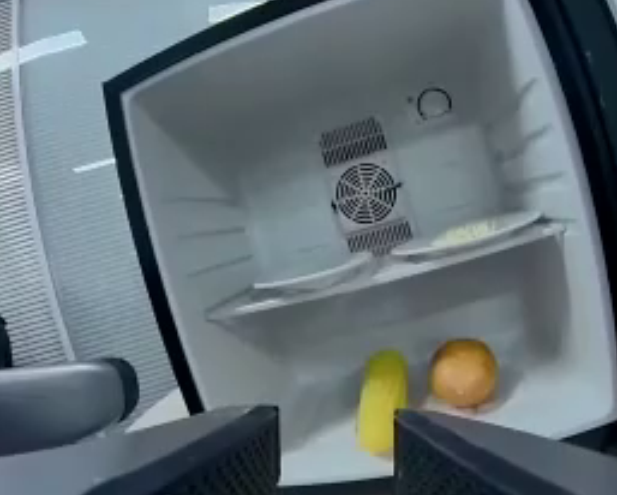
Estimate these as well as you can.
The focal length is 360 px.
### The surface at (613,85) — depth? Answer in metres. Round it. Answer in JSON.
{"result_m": 0.17}

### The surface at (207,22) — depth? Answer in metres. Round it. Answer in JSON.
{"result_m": 1.33}

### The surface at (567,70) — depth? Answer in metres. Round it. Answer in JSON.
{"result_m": 0.20}

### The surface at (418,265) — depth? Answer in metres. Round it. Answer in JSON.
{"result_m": 0.31}

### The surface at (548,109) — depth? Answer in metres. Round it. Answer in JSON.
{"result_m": 0.24}

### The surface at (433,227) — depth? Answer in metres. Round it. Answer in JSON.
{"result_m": 0.45}

